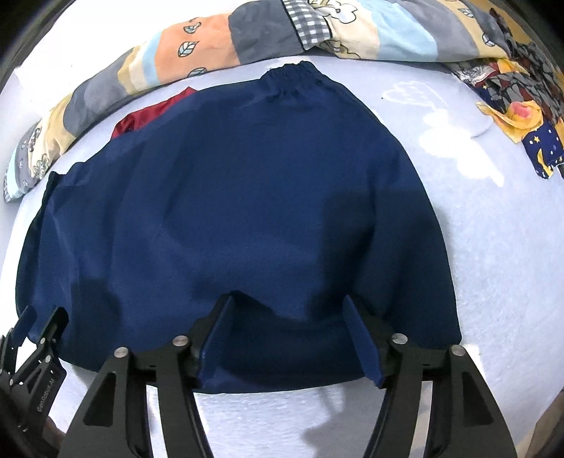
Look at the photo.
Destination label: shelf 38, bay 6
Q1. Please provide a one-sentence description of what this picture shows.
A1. A dark navy garment with a bit of red fabric at its edge lies spread on a pale surface, with patterned cloth behind it and black gripper fingers reaching in from the bottom of the view.

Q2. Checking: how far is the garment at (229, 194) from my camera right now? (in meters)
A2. Depth: 0.135 meters.

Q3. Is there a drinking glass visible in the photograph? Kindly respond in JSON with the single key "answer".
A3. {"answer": "no"}

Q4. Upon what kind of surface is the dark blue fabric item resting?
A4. It is resting on a pale, light-coloured surface.

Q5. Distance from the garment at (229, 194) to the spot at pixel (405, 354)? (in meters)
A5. Close to 0.129 meters.

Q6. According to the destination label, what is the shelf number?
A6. Shelf 38

